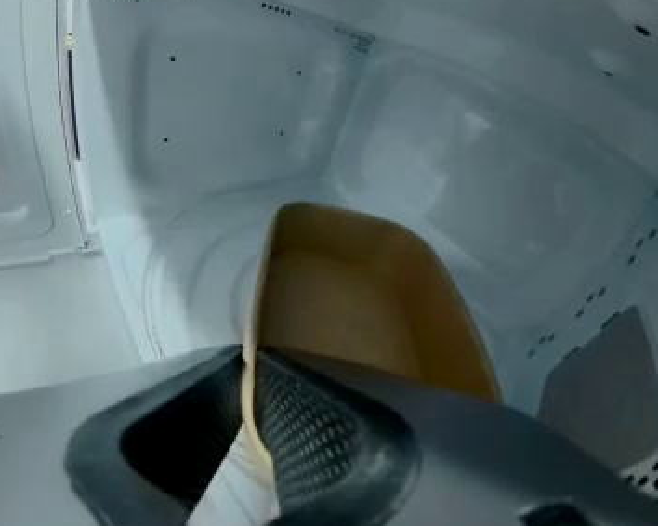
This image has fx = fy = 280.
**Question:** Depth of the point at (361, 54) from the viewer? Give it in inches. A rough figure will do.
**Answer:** 10 in

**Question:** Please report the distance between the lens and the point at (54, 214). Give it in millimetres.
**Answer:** 140 mm

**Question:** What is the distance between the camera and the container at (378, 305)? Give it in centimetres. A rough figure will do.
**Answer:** 20 cm

